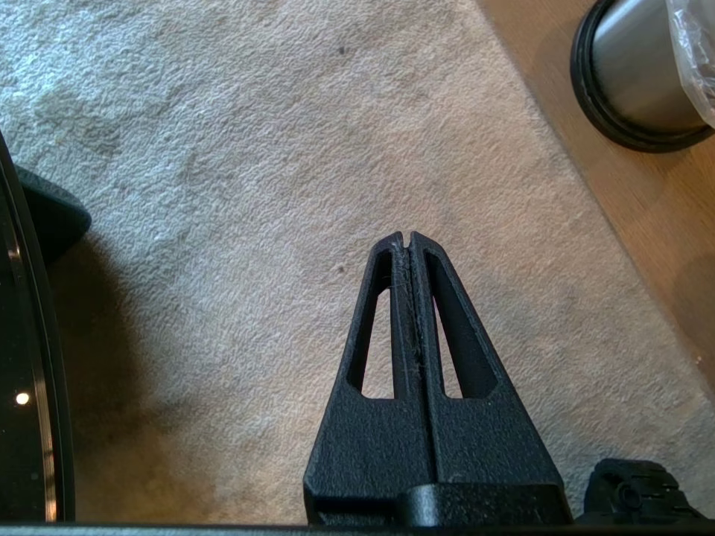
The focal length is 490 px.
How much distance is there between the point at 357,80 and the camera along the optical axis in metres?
0.628

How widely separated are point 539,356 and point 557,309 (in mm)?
65

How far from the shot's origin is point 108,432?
2.059 ft

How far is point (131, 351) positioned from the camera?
62.6cm

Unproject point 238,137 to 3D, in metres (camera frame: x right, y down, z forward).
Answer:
(-0.152, -0.166, 0.627)

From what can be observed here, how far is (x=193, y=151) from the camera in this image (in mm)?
627

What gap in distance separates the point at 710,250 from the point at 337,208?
0.493 meters

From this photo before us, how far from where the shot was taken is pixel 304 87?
0.628 metres

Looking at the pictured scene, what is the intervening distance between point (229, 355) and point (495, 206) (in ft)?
1.286

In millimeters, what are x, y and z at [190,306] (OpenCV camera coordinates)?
(-215, 50, 626)

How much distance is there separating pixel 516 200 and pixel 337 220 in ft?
0.763

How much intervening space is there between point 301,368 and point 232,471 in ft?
0.530

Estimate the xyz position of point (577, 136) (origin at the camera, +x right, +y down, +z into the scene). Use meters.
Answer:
(0.285, -0.170, 0.632)

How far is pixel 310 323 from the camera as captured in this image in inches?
24.66

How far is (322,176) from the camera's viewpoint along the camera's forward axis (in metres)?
0.627

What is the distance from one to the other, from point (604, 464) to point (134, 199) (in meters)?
0.682

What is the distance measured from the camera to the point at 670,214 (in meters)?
0.631

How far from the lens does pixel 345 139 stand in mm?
628
